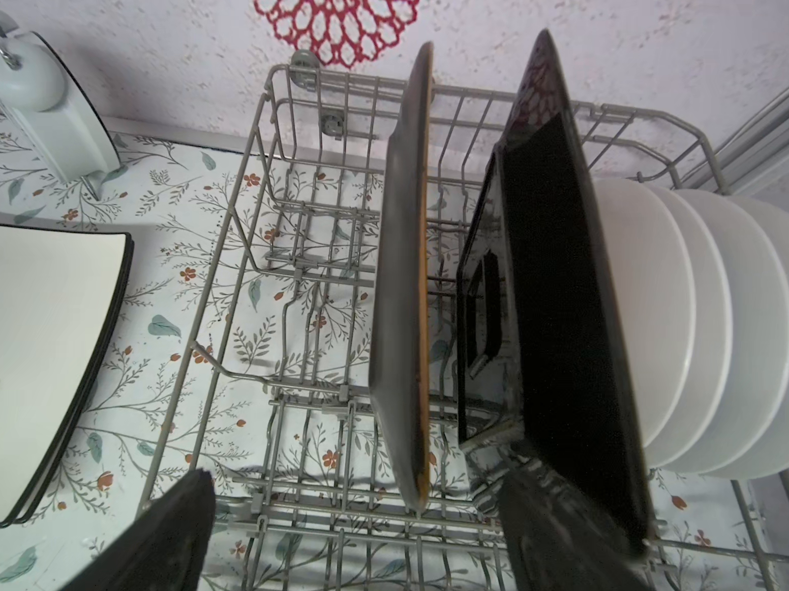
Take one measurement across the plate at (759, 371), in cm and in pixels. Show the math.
Actual size ≈ 13.1 cm
Edges: (727, 464), (738, 206)
Size in the image = √((738 - 727)² + (464 - 206)²) = 258 px
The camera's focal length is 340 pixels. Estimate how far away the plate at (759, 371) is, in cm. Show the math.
Distance = focal length · actual size / size in the image = 340 · 13.1 / 258 = 17.3 cm
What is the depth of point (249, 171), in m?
0.398
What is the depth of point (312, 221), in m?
0.375
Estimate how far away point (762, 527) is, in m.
0.286
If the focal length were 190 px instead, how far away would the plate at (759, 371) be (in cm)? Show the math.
Distance = focal length · actual size / size in the image = 190 · 13.1 / 258 = 9.6 cm
